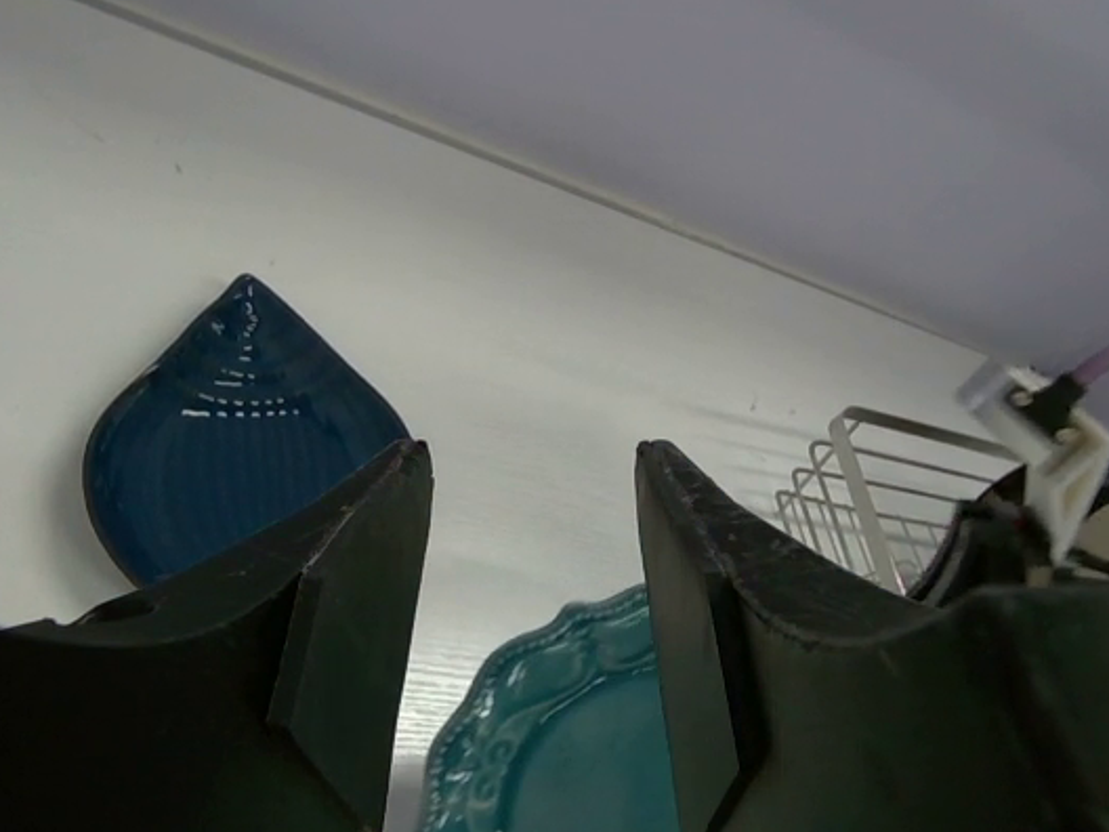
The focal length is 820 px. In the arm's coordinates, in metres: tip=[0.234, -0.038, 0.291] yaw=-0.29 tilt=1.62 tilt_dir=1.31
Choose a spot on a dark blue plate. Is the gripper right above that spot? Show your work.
Dark blue plate: at (232, 427)
Going straight down, the gripper lands at: (244, 810)
Gap right in the image ~ -0.052 m
Gap up in the image ~ 0.170 m
Image right, in the arm's axes = (cos(yaw), sin(yaw)) = (cos(-0.29), sin(-0.29)) = (0.958, -0.286)
Image up, in the arm's axes = (-sin(yaw), cos(yaw)) = (0.286, 0.958)
Move = gap right * image right + gap up * image up = -0.052 * (0.958, -0.286) + 0.170 * (0.286, 0.958) = (-0.001, 0.178) m
Goal = tip + move = (0.234, -0.038) + (-0.001, 0.178) = (0.233, 0.140) m
Distance to move = sqrt((-0.001)**2 + 0.178**2) = 0.178 m
Lined up (within 0.02 m)? 0.178 >= 0.02, so no
